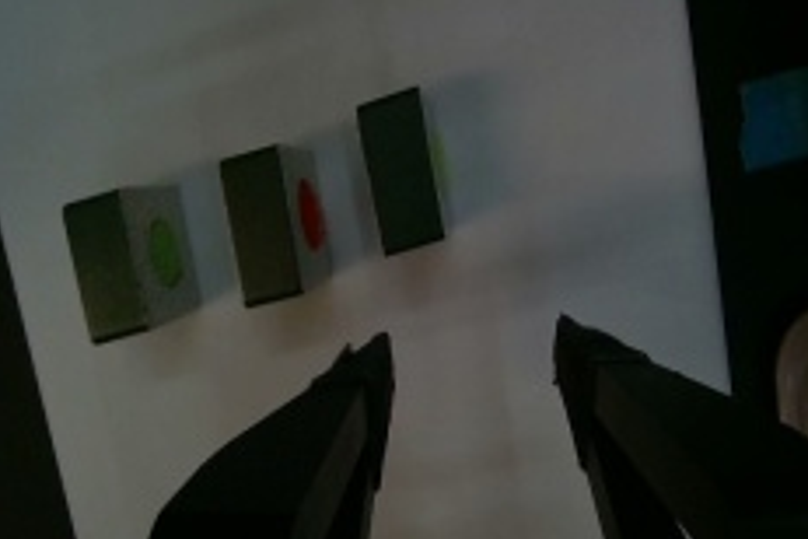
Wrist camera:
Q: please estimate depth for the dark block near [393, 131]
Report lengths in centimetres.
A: 17.1 centimetres
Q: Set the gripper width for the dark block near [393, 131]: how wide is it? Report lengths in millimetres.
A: 19 millimetres
